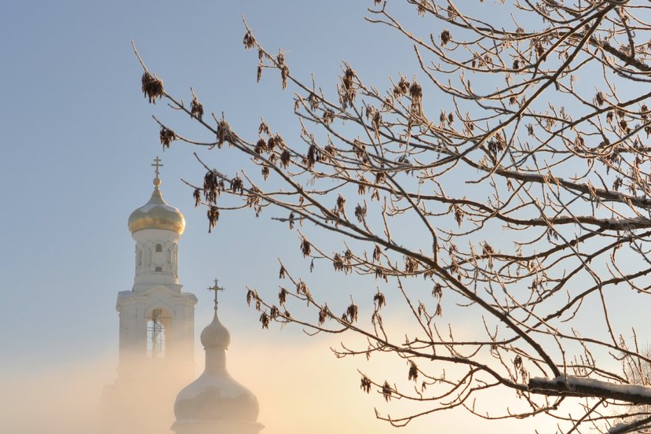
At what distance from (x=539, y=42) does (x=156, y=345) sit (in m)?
47.7

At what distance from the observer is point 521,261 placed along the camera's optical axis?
302 inches

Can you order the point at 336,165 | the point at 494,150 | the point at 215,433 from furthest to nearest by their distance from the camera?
the point at 215,433 > the point at 494,150 > the point at 336,165

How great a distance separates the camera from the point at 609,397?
5556 millimetres

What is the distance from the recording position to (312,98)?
21.6 feet

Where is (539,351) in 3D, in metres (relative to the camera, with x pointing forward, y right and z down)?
(5.17, 1.04, 0.65)

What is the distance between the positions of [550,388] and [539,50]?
8.38 feet

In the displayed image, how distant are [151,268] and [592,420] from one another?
47.5m

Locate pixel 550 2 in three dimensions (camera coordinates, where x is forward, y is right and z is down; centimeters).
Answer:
(752, 157, -150)

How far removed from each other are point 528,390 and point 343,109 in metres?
2.06

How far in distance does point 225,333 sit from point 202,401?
3.37 m

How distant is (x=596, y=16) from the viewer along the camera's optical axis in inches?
213

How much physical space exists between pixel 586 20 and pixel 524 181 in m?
2.08

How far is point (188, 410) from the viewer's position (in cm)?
4858

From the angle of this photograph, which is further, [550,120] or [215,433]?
[215,433]

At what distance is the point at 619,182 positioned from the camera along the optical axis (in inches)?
292

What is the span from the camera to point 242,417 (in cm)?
4882

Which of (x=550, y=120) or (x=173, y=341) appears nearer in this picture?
(x=550, y=120)

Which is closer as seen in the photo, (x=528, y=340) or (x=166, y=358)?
(x=528, y=340)

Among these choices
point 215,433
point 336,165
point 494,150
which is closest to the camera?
point 336,165

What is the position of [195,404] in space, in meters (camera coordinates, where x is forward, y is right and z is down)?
(48.37, -5.92, 8.55)

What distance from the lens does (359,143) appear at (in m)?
6.13

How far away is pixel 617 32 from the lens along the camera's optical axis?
8.00 metres
